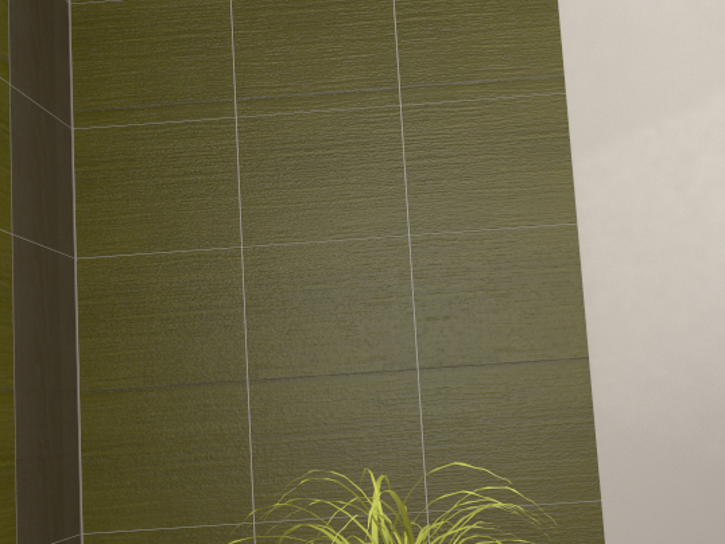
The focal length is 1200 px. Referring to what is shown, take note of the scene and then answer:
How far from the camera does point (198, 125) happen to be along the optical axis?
3787 millimetres

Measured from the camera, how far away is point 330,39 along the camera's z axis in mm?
3784

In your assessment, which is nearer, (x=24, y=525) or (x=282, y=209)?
(x=24, y=525)

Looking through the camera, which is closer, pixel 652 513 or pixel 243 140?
pixel 652 513

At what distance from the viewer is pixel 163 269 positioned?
3745 millimetres

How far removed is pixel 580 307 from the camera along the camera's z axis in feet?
11.9

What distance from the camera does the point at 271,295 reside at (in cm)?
371

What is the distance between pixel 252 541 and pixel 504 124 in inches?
58.6

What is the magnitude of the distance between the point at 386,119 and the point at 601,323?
3.03 feet

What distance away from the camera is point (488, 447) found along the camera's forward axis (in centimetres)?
360

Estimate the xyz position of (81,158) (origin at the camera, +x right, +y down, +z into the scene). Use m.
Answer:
(-0.89, -0.36, 3.81)

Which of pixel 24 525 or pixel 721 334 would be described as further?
pixel 721 334

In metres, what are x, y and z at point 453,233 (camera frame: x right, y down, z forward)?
(0.28, -0.12, 3.68)

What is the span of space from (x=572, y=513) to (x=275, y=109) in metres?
1.54

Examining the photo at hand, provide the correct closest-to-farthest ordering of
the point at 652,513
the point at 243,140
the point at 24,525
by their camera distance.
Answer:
the point at 24,525, the point at 652,513, the point at 243,140

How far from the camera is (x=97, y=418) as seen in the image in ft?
12.2

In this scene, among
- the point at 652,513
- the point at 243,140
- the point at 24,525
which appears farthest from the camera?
the point at 243,140

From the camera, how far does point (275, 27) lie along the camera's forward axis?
3.80 metres

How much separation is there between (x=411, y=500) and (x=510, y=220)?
0.90 metres

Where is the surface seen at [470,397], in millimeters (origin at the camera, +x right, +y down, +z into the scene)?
(329, 381, 3621)

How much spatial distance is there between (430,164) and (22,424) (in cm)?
142

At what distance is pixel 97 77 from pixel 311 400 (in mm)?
1237

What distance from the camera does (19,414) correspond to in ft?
10.6
